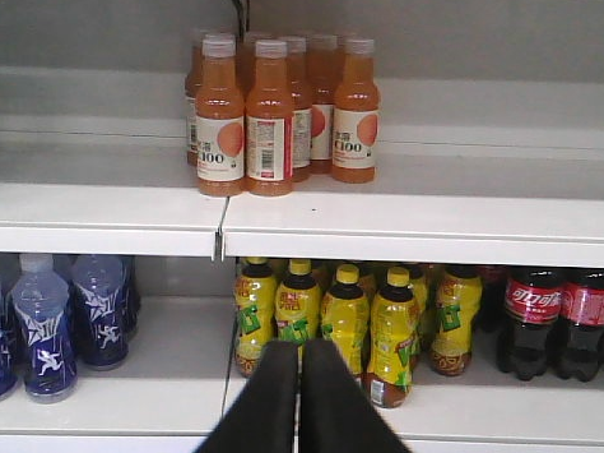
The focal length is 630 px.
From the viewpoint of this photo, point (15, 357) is 92.1 centimeters away.
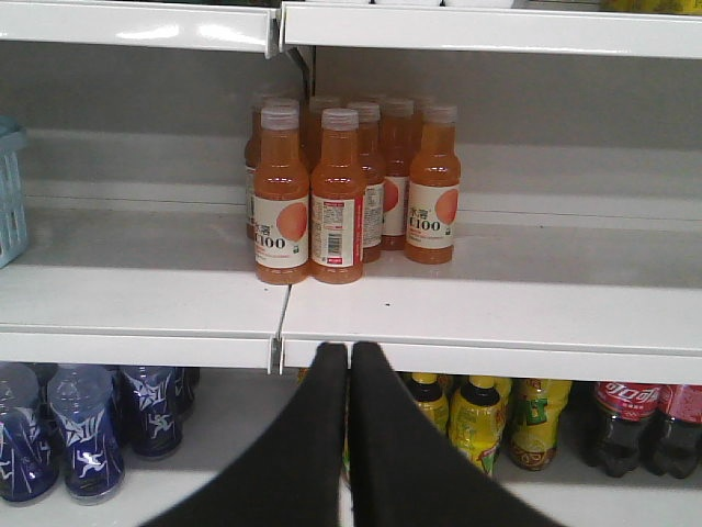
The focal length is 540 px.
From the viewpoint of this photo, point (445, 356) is 53.8 centimeters away.
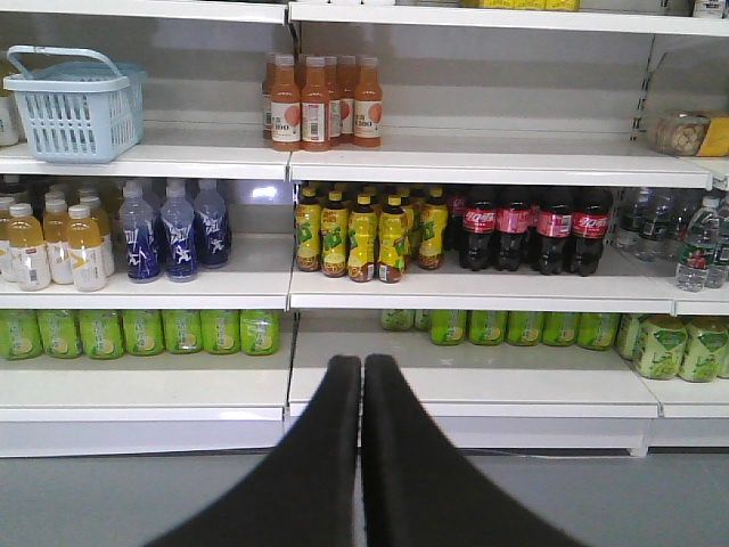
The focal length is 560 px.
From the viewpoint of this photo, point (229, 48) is 125.6 centimeters away.
